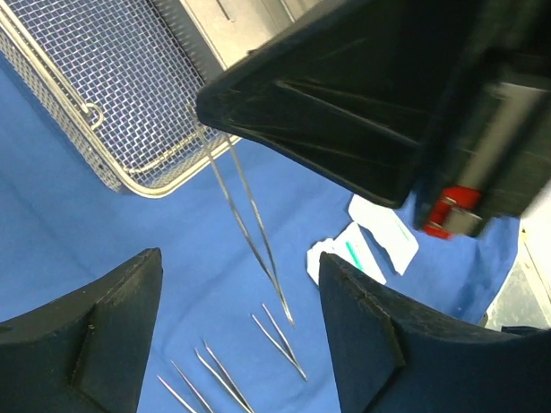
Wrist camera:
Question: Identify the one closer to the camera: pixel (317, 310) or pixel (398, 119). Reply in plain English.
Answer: Of pixel (398, 119) and pixel (317, 310), the one nearer the lens is pixel (398, 119).

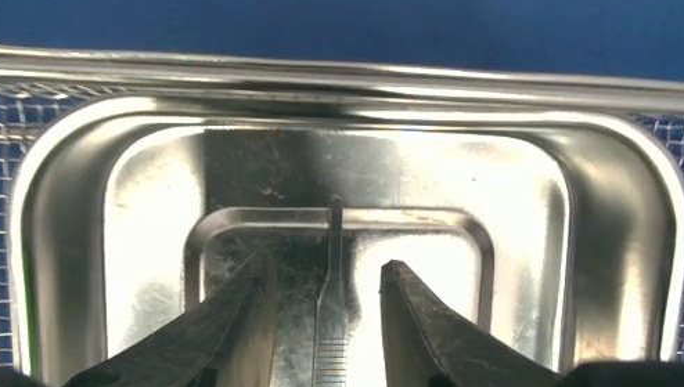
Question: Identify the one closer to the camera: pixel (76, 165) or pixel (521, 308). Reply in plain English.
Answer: Of pixel (521, 308) and pixel (76, 165), the one nearer the lens is pixel (76, 165).

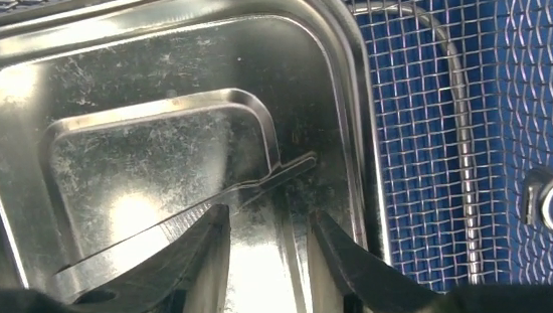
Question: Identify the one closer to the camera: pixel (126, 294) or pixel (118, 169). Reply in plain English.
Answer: Of pixel (118, 169) and pixel (126, 294), the one nearer the lens is pixel (126, 294).

